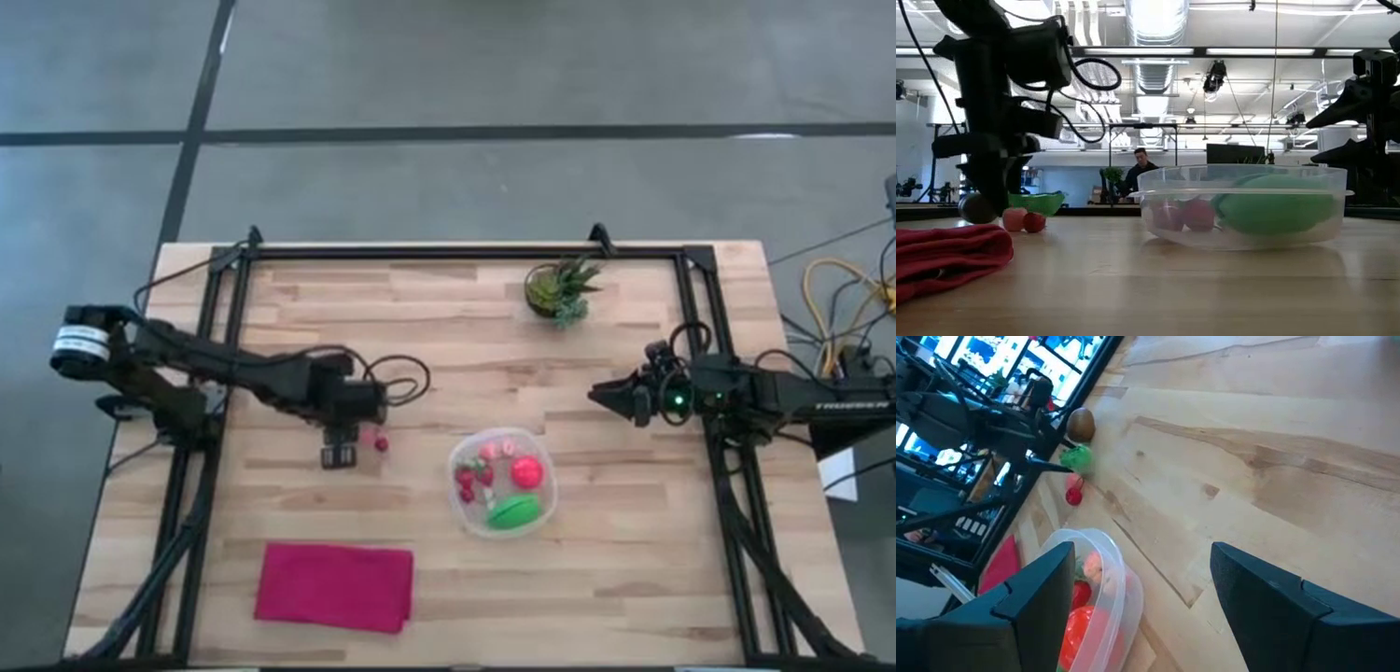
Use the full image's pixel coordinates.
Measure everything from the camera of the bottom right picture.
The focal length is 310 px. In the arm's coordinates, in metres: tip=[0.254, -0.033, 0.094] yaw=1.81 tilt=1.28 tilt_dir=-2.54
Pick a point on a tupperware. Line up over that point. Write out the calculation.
Tupperware: pixel (1106, 588)
Spot straight below the gripper: (1301, 626)
Offset right in the image ≈ -0.107 m
Offset up in the image ≈ 0.048 m
Image right, in the arm's axes = (cos(yaw), sin(yaw)) = (cos(1.81), sin(1.81)) = (-0.237, 0.972)
Image up, in the arm's axes = (-sin(yaw), cos(yaw)) = (-0.972, -0.237)
Move = offset right × image right + offset up × image up = -0.107 × (-0.237, 0.972) + 0.048 × (-0.972, -0.237) = (-0.021, -0.115) m
New position = tip + move = (0.254, -0.033) + (-0.021, -0.115) = (0.233, -0.148) m
Length of the move = √((-0.021)² + (-0.115)²) = 0.117 m
Already lined up (within 0.02 m)? 0.117 ≥ 0.02, so no
